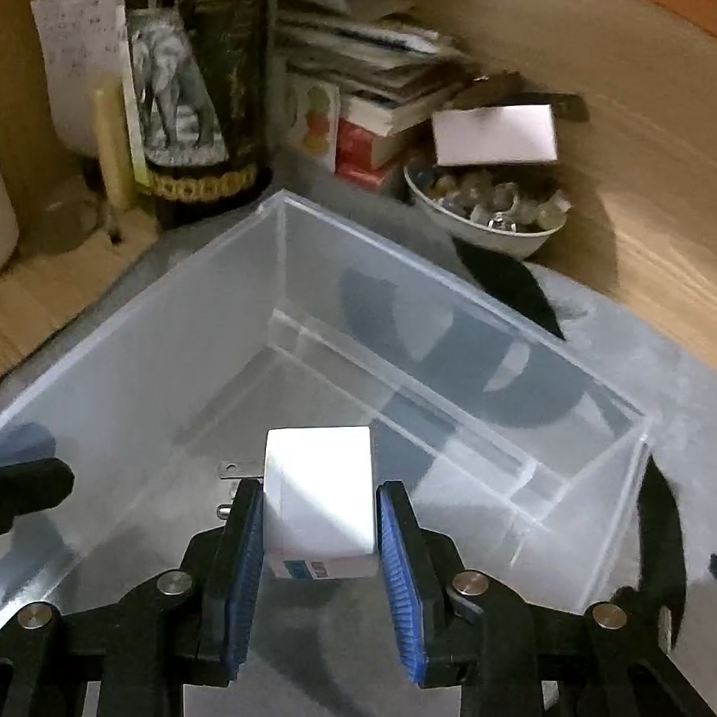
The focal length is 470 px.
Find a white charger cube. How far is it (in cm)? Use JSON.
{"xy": [319, 473], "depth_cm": 11.8}
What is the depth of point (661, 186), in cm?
22.9
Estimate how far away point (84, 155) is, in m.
0.33
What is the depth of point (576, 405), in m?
0.14
